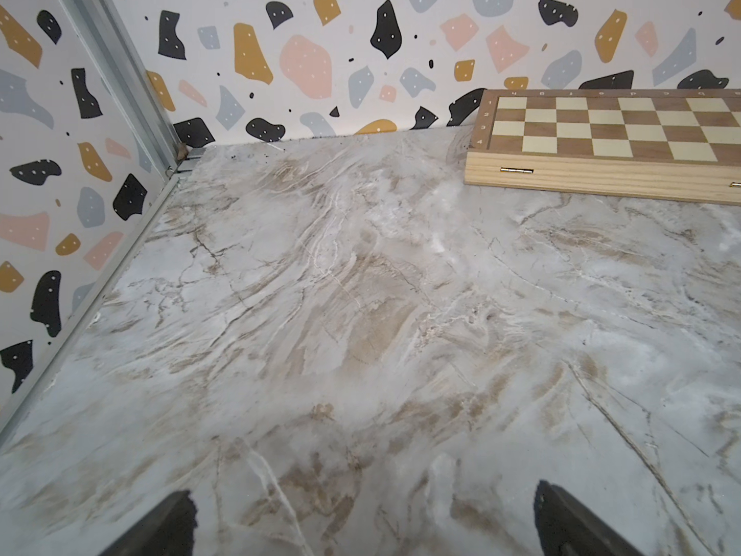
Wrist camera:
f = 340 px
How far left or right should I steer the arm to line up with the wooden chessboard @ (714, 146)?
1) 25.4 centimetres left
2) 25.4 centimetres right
2
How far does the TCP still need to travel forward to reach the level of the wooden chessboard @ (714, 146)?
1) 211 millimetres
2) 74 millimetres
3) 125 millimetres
1
